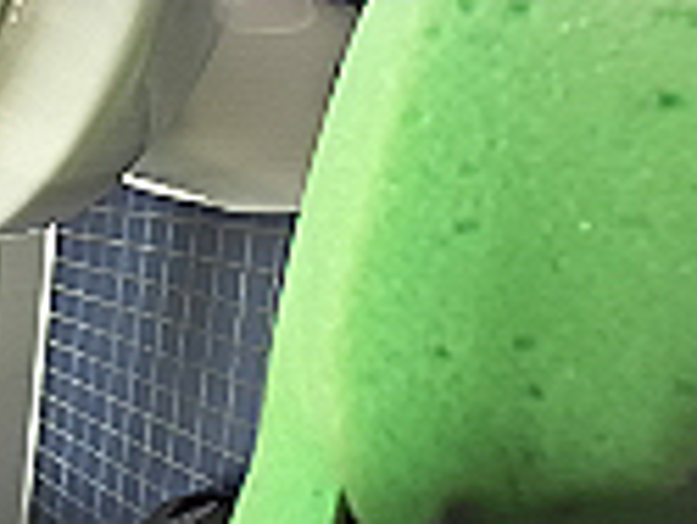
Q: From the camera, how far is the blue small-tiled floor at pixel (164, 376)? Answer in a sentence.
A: I'd estimate 710 millimeters.
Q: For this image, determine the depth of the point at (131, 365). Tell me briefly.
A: Looks like 743 millimeters.
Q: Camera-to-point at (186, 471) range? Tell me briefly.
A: 688 millimeters.
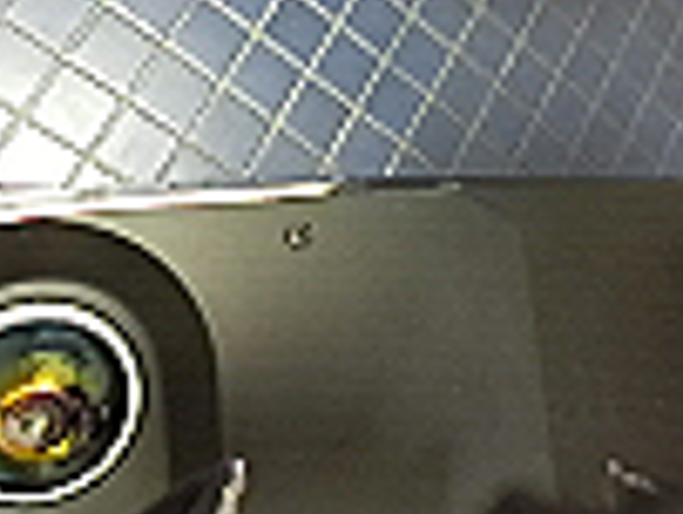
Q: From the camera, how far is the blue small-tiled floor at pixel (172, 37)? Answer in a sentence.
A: I'd estimate 457 millimeters.
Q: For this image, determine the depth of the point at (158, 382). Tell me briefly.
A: Looks like 175 millimeters.
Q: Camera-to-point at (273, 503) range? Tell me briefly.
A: 186 millimeters.
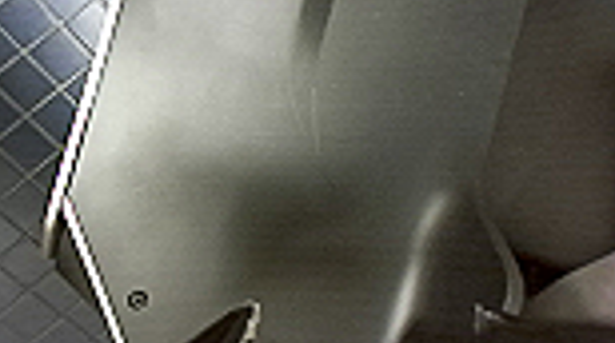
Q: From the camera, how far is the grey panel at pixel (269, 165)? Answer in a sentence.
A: I'd estimate 191 millimeters.
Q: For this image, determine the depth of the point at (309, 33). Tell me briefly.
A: Looks like 194 millimeters.
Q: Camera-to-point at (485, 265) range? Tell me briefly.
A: 191 millimeters.
